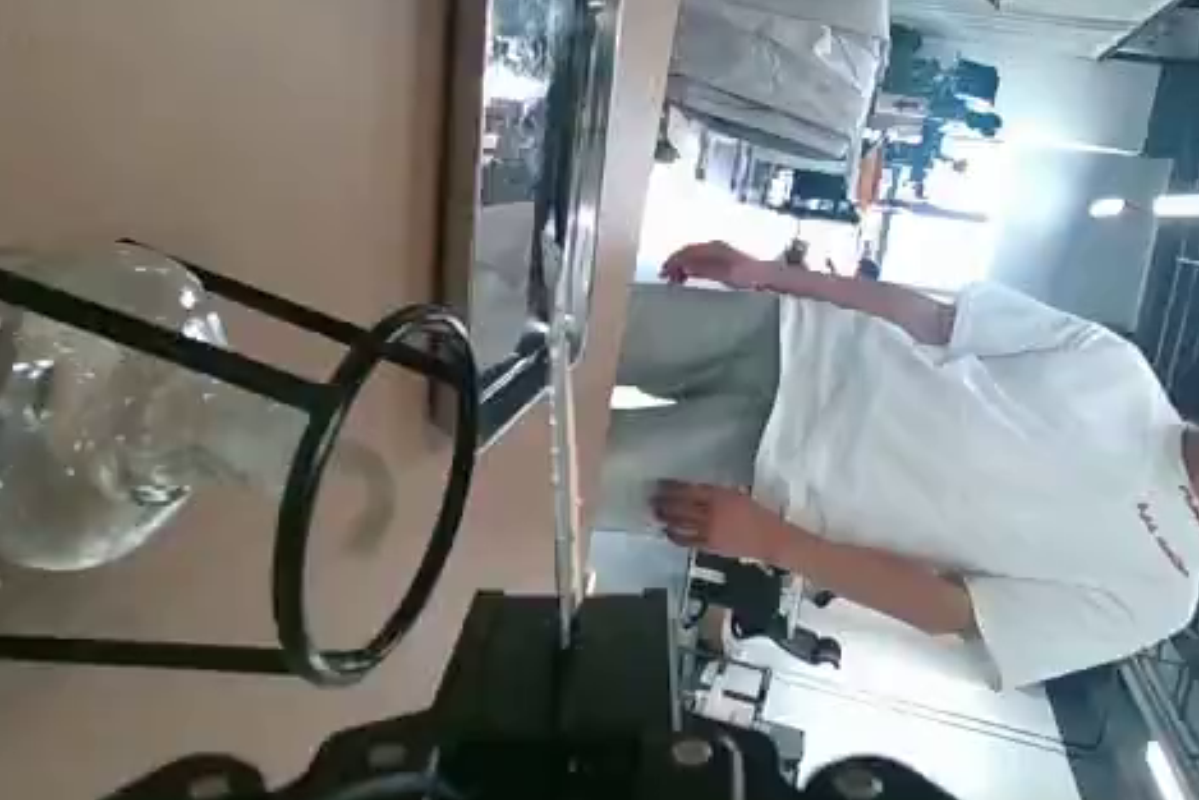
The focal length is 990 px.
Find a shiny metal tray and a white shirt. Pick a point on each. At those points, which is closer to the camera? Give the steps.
Shiny metal tray: pixel (538, 8), depth ≈ 55.8 cm
White shirt: pixel (1011, 456), depth ≈ 116.7 cm
Compare the depths: 55.8 < 116.7
Closer to the camera: shiny metal tray
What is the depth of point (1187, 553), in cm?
113.9
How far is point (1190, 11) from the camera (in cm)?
547.9
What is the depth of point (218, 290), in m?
0.274
